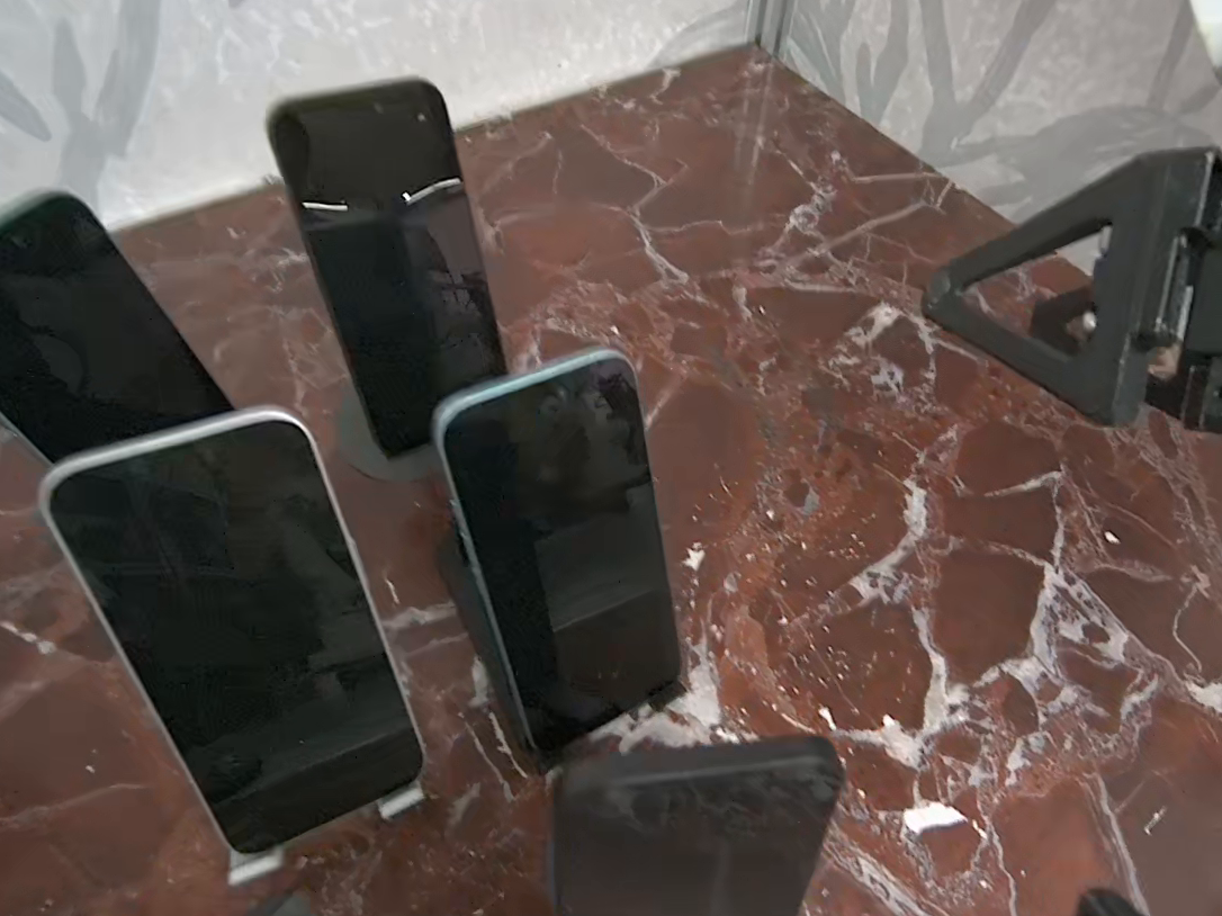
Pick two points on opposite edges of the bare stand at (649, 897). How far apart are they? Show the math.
Actual size: about 7.2 cm
Endpoints: (553, 903), (808, 889)
Size in the image = sqrt((808 - 553)^2 + (903 - 889)^2) = 255 px
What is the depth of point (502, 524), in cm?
25.7
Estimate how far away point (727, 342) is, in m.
0.490
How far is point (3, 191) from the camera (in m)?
0.464
